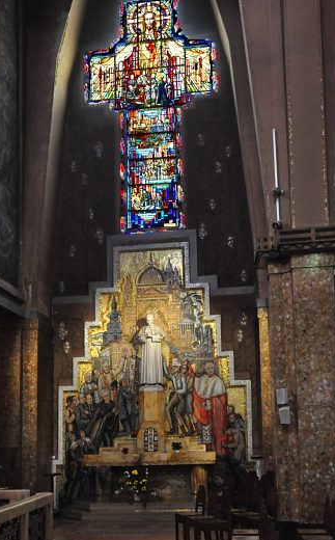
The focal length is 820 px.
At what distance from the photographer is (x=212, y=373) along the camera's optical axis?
1647 cm

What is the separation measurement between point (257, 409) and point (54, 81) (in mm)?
7797

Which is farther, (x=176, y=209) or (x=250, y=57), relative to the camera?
(x=176, y=209)

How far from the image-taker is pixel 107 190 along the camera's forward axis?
1779cm

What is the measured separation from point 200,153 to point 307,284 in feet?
22.5

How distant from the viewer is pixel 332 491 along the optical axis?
35.9ft

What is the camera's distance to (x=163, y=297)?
1701 cm

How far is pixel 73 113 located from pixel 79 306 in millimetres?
4391

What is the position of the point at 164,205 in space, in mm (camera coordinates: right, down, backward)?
(-68, -1405, -17743)

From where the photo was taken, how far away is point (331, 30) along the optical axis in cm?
1244

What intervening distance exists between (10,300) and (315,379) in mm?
6522

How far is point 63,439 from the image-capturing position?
1658 centimetres

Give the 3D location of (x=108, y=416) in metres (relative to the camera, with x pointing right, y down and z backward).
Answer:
(-1.19, 2.97, -16.50)

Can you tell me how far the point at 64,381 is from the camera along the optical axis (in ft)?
55.3

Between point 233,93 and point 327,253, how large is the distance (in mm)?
6781

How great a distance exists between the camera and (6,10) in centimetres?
1577

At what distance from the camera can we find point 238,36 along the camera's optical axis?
16.7 meters

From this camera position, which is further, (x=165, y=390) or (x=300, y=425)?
(x=165, y=390)

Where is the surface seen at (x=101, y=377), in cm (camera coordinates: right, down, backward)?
(-136, 220, -1675)

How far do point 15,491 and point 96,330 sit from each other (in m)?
6.92

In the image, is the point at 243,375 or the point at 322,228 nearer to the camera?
the point at 322,228
